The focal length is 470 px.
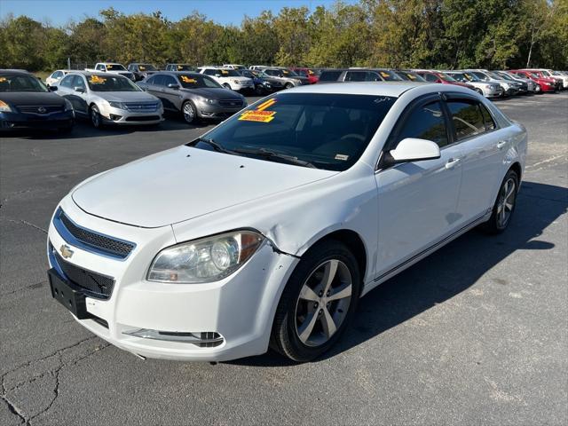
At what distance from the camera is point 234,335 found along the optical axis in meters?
2.38

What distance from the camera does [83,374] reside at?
2.69 m

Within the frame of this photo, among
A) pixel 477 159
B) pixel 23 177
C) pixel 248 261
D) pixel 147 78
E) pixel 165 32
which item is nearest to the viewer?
pixel 248 261

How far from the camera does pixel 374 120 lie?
3.33 meters

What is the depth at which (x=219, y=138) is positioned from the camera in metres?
3.85

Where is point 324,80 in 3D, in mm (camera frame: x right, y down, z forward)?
(2015, -6619, 23375)

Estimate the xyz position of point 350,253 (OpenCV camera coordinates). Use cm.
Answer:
(40, 24, 284)

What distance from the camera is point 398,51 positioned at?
43.4 meters

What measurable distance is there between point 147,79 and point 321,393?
16380 mm

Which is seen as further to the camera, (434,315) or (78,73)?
(78,73)

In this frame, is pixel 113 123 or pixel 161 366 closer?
pixel 161 366

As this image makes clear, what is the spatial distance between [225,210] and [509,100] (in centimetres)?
2968

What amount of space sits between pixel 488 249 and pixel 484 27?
4631cm

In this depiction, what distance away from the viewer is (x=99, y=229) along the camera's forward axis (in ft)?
8.05

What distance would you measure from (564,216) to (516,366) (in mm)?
3763

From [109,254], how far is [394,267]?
1939 millimetres

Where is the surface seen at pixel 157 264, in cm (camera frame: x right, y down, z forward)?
(-62, 25, 229)

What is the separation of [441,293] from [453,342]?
0.72m

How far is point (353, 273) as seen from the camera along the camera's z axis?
2938 mm

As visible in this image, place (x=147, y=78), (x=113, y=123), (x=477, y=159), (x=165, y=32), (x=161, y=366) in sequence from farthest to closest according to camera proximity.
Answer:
(x=165, y=32) → (x=147, y=78) → (x=113, y=123) → (x=477, y=159) → (x=161, y=366)

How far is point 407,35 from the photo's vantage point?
42.7m

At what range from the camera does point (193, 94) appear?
14.8 m

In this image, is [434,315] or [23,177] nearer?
[434,315]
